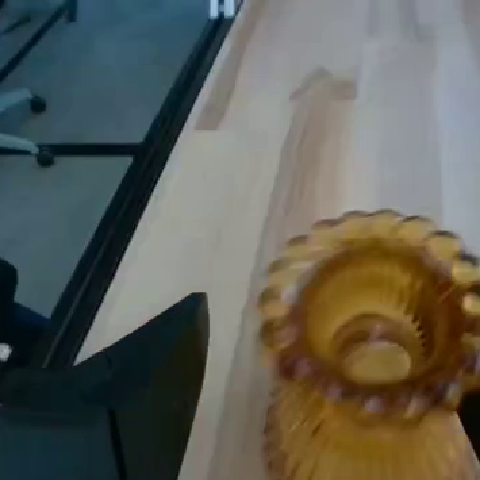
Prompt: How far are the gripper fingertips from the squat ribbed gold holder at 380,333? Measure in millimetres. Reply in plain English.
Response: Straight-line range from the fingertips to the squat ribbed gold holder at 380,333: 23 mm.

